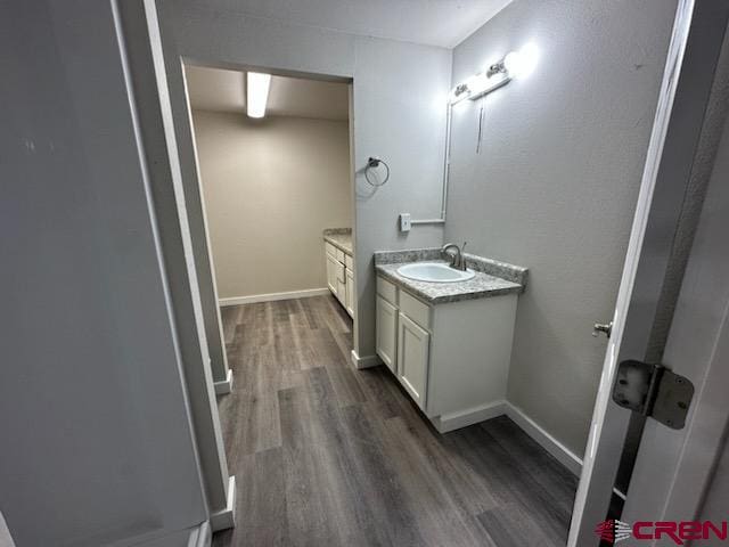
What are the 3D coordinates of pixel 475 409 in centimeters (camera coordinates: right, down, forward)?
(66, 81, 170)

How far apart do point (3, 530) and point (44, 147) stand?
1222 mm

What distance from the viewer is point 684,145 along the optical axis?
0.37 metres

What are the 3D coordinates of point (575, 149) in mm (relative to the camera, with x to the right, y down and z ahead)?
(936, -548, 1262)

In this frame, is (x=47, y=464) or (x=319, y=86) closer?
(x=47, y=464)

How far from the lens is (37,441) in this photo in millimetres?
798

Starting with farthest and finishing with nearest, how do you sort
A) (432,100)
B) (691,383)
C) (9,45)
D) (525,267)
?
(432,100), (525,267), (9,45), (691,383)

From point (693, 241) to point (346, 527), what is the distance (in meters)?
1.42

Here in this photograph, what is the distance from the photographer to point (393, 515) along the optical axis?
3.93 ft

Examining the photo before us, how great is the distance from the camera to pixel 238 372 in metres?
2.28

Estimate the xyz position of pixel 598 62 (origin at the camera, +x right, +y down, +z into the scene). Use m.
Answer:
(0.95, -0.85, 1.15)

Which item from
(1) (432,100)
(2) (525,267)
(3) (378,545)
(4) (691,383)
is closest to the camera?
(4) (691,383)

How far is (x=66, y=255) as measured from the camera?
0.71 m

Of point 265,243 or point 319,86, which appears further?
point 265,243

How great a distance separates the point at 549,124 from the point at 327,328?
2.47 m

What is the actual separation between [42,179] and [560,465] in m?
2.23

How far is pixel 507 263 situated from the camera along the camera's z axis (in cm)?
168

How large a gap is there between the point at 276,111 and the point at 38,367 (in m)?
3.28

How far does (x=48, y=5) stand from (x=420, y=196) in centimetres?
187

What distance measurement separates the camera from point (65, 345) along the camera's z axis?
2.49 ft

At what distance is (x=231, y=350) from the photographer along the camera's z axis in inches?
103

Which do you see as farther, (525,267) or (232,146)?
(232,146)

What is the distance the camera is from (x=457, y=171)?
79.7 inches
